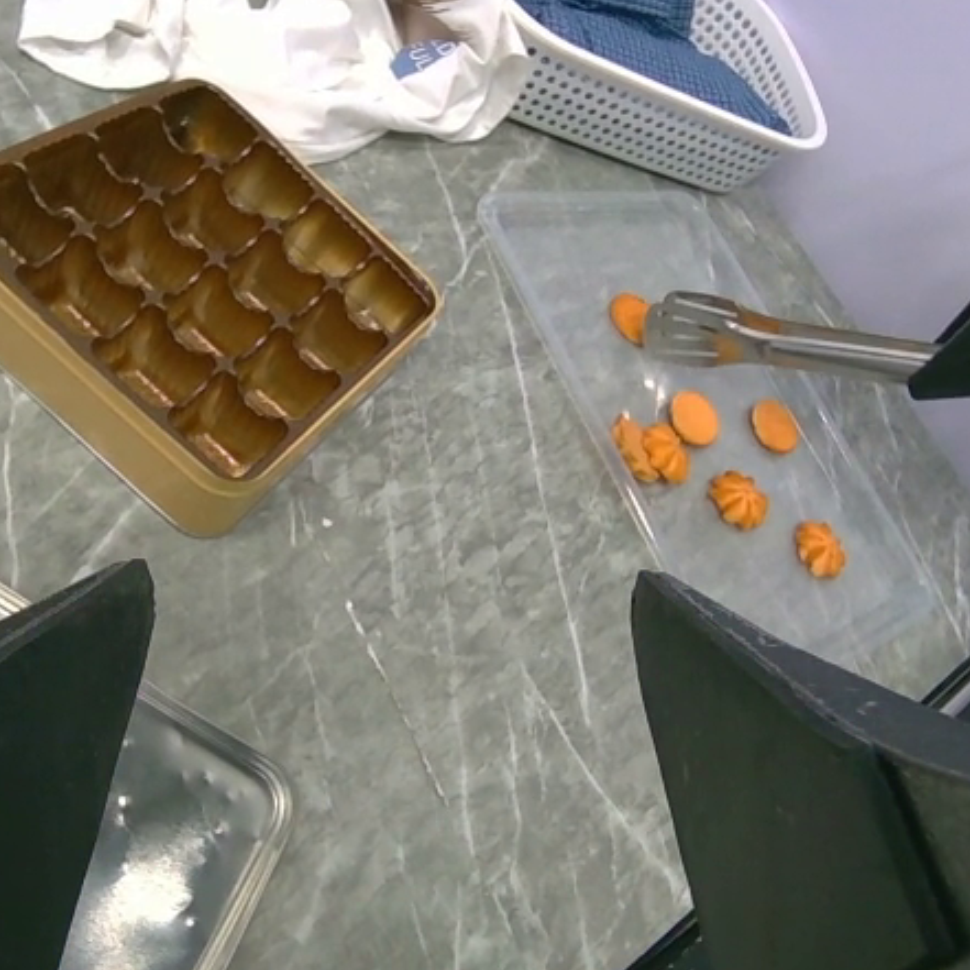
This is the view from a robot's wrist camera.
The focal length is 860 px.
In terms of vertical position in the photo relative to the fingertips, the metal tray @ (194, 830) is further down.
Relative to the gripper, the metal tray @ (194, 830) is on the left.
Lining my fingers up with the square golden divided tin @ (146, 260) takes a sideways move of 13 cm left.
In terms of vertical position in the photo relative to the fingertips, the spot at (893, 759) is further down.
